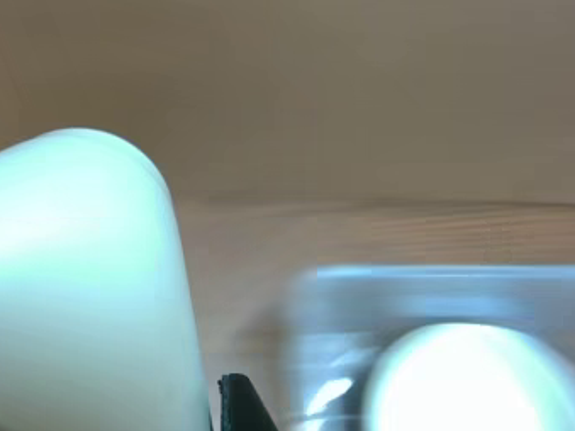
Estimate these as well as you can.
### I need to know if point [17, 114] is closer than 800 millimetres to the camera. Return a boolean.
true

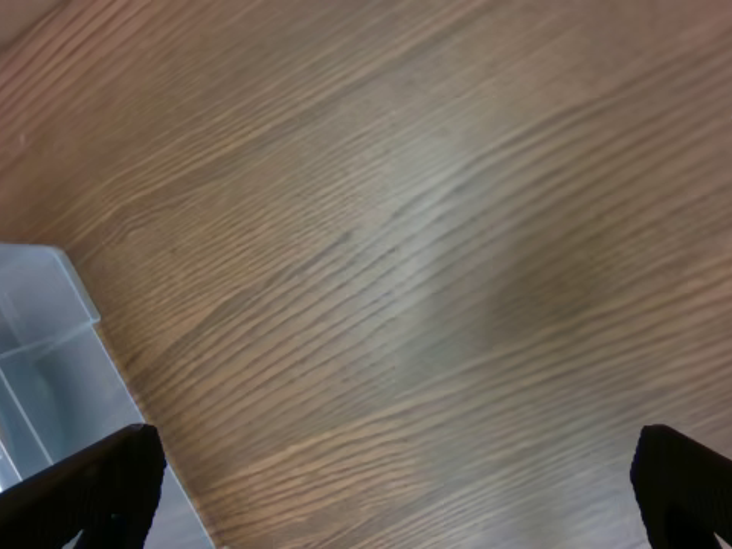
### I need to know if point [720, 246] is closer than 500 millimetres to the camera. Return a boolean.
true

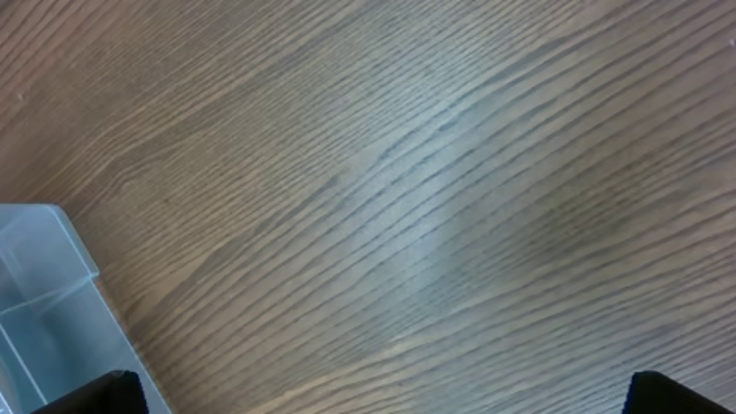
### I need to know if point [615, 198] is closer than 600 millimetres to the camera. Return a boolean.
true

